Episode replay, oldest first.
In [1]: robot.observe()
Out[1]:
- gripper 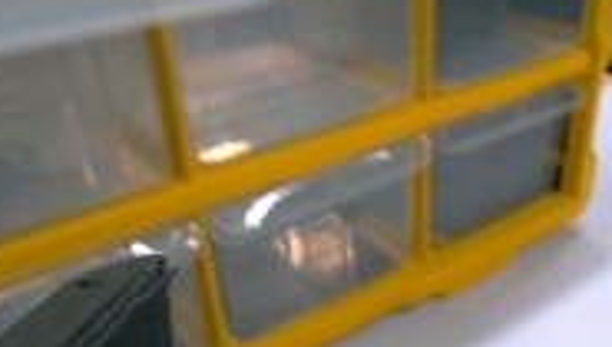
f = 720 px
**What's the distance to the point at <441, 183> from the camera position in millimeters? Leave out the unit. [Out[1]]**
380

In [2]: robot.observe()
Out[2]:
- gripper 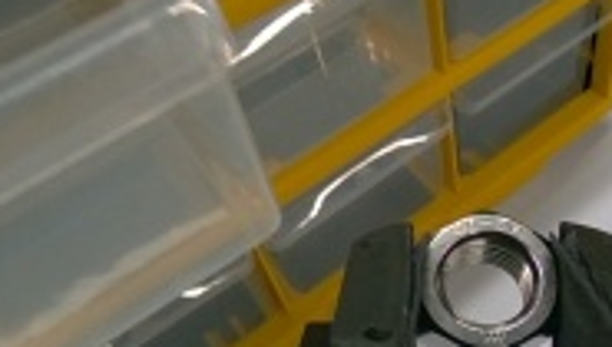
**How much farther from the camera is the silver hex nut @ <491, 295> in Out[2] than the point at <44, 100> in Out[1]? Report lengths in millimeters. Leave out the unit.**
146

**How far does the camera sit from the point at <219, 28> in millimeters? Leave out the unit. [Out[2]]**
130

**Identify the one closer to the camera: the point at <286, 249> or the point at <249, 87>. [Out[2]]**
point at <249, 87>

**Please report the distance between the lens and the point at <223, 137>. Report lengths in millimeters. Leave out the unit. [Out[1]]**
295

